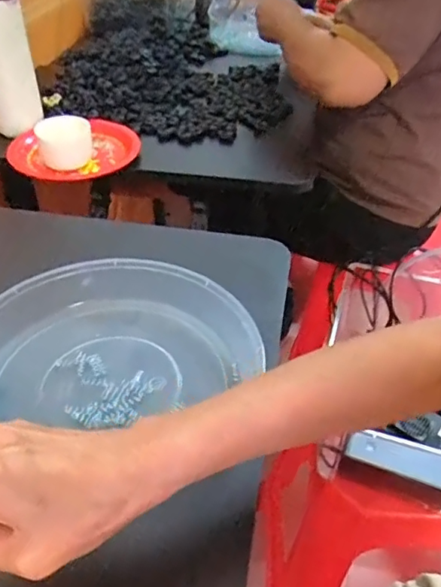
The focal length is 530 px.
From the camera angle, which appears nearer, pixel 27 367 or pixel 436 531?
pixel 27 367

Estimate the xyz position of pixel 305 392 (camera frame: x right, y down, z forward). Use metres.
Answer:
(0.048, 0.056, 0.299)

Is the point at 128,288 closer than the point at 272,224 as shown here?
Yes

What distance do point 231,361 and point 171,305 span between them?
0.277ft

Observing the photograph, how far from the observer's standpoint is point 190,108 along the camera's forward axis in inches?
34.50

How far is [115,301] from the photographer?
19.31 inches

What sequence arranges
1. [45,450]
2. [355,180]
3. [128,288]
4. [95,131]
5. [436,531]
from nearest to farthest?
[45,450], [128,288], [436,531], [95,131], [355,180]

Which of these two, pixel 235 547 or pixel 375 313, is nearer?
pixel 235 547

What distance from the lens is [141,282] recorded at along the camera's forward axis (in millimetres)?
493

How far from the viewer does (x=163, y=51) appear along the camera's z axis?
97.6cm

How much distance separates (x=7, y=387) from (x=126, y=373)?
0.092 metres

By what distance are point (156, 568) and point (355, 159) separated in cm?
72.6

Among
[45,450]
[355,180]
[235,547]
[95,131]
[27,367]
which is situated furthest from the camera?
[355,180]

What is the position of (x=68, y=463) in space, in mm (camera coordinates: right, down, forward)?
(-73, 81, 256)

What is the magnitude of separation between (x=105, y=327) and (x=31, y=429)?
209 millimetres

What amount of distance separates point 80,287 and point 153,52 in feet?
2.035

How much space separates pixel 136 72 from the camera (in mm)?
862

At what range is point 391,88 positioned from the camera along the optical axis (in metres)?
0.811

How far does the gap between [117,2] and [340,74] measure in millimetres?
606

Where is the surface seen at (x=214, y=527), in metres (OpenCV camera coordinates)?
(-0.004, 0.151, 0.345)

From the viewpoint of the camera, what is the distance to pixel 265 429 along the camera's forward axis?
29.1 centimetres

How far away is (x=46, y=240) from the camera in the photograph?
0.635 m

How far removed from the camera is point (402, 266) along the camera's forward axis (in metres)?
0.778
